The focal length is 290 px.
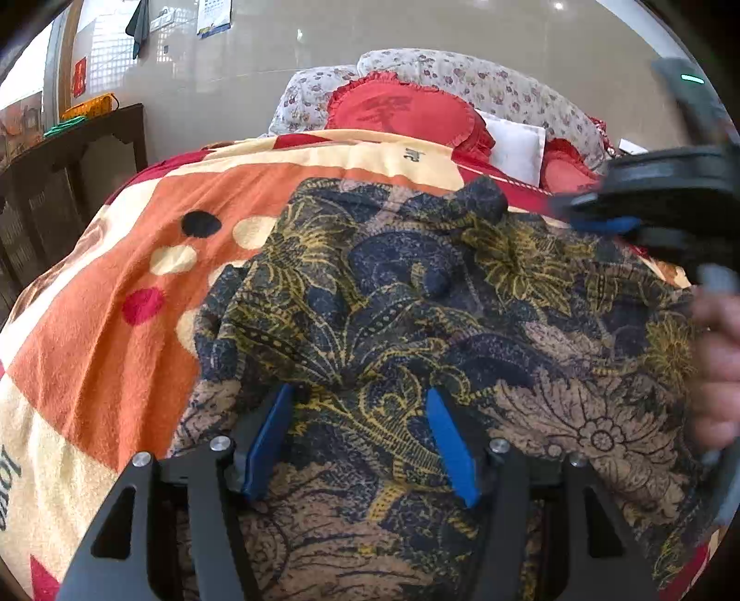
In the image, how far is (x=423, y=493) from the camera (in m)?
0.089

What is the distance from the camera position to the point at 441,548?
0.246 ft

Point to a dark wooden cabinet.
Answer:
(70, 176)

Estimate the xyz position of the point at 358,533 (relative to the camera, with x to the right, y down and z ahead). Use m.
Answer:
(0.000, 0.078, 0.080)

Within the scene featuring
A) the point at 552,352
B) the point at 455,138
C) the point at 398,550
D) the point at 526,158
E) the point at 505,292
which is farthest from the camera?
the point at 526,158

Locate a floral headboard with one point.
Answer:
(486,83)

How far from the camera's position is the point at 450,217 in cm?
15.3

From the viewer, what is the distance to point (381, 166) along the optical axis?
0.765 ft

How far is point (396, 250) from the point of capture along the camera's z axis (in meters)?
0.152

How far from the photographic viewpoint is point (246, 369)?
4.04 inches

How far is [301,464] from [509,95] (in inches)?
38.33

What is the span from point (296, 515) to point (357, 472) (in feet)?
0.094

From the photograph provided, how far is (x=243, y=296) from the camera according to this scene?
0.389 feet

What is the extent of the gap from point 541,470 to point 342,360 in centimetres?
8.7

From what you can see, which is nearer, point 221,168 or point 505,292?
point 505,292

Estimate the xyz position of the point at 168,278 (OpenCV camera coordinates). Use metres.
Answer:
(-0.113, -0.022, 0.141)

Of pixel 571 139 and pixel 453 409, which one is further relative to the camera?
pixel 571 139

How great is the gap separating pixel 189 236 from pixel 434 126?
1.819 feet

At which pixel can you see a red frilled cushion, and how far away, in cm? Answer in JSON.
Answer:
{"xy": [403, 116], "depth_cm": 50.8}

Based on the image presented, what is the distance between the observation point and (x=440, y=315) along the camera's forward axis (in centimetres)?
13.0

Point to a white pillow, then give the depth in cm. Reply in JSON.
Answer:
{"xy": [516, 144], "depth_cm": 54.7}
